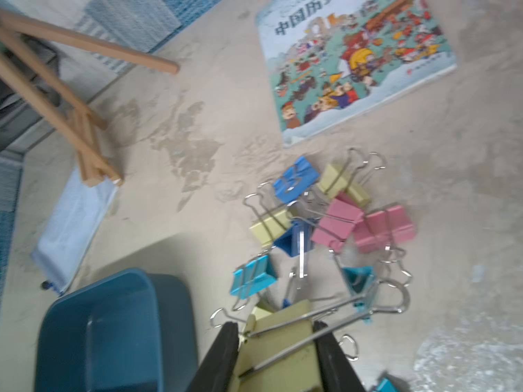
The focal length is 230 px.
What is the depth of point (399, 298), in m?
0.219
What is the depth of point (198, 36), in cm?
43.4
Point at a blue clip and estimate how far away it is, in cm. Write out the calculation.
Location: (298, 177)
Edges: (278, 198), (311, 165)
Size in the image = sqrt((311 - 278)^2 + (198 - 165)^2) = 47 px
Physical size ≈ 5.2 cm
Distance = focal length * physical size / size in the image = 230 * 5.2 / 47 = 25.4 cm
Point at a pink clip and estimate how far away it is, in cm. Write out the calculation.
Location: (370, 233)
Edges: (377, 211), (388, 243)
Size in the image = sqrt((388 - 377)^2 + (243 - 211)^2) = 34 px
Physical size ≈ 3.3 cm
Distance = focal length * physical size / size in the image = 230 * 3.3 / 34 = 22.3 cm
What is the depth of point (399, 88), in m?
0.248
